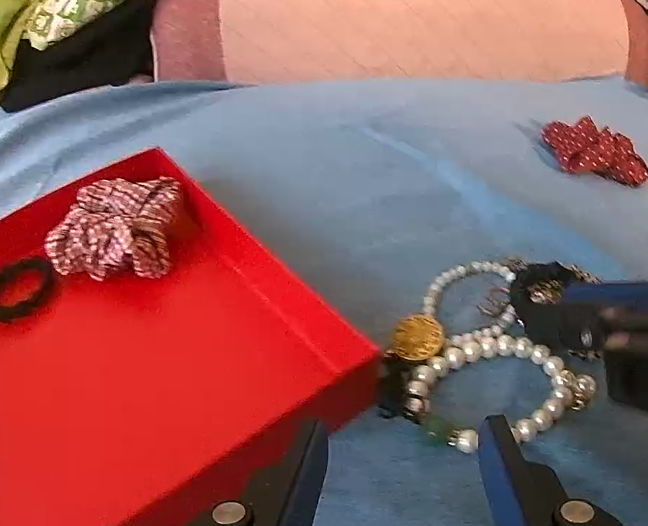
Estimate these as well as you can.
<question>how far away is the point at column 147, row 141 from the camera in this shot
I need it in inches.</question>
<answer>~15.7 in</answer>
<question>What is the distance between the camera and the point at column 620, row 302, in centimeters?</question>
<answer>~13.2 cm</answer>
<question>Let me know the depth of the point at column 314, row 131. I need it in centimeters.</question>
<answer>~38.9 cm</answer>
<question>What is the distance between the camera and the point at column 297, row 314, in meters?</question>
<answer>~0.201 m</answer>
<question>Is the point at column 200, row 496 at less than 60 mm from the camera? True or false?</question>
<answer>false</answer>
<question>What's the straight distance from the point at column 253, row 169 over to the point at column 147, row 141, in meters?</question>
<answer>~0.141 m</answer>
